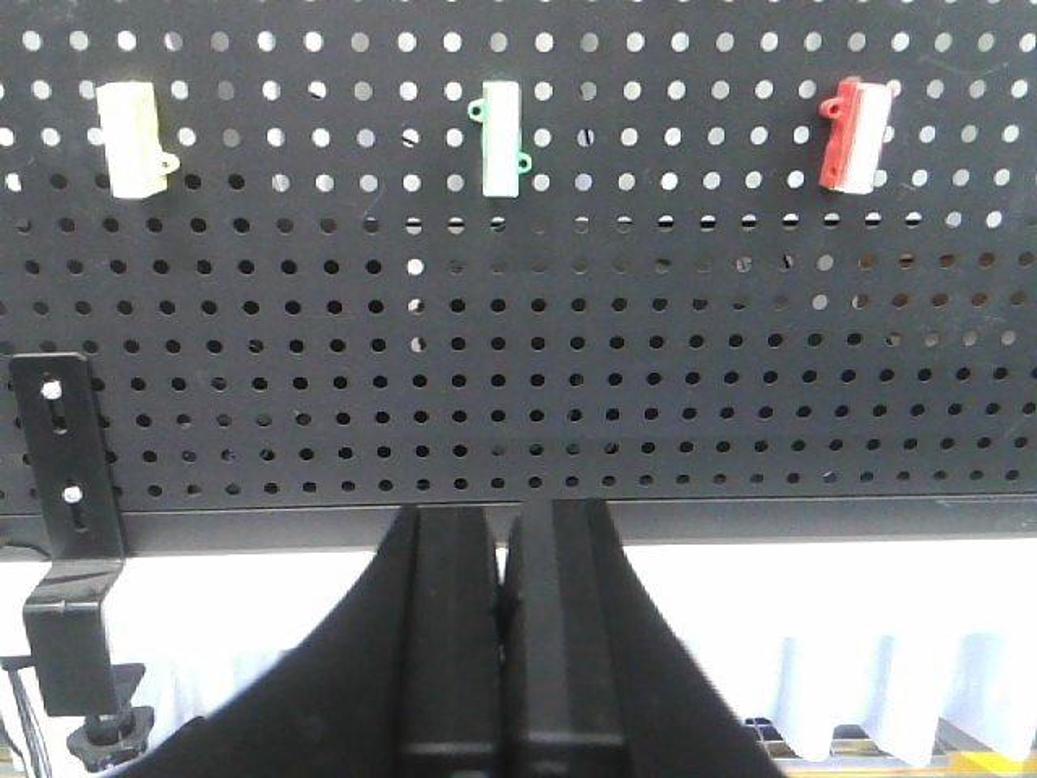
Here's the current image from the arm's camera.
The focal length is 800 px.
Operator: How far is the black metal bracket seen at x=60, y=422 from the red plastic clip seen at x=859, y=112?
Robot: 32.0 centimeters
